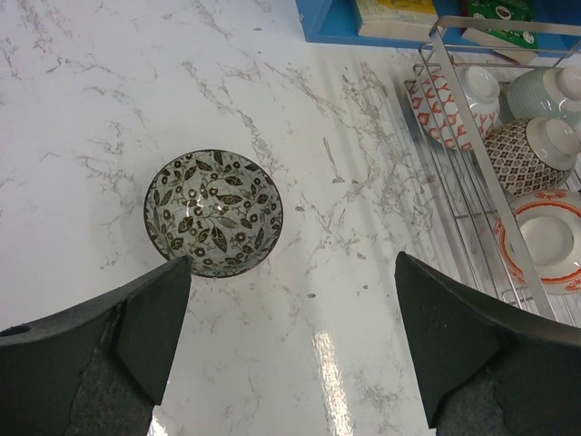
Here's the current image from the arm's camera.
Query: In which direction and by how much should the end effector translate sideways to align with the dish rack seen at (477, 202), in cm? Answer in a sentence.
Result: In the left-right direction, the dish rack seen at (477, 202) is displaced from the claw by 24.1 centimeters to the right.
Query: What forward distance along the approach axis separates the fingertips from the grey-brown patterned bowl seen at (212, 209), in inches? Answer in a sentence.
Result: Counting only the direction the gripper points, the grey-brown patterned bowl seen at (212, 209) is ahead of the jaw tips by 6.0 inches.
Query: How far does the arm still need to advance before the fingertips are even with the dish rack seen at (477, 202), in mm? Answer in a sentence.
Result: The along-axis distance from the fingertips to the dish rack seen at (477, 202) works out to 234 millimeters.
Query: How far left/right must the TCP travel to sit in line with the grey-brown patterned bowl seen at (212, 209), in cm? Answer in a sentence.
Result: With respect to the gripper tips, the lateral displacement of the grey-brown patterned bowl seen at (212, 209) is 8.0 centimeters to the left.
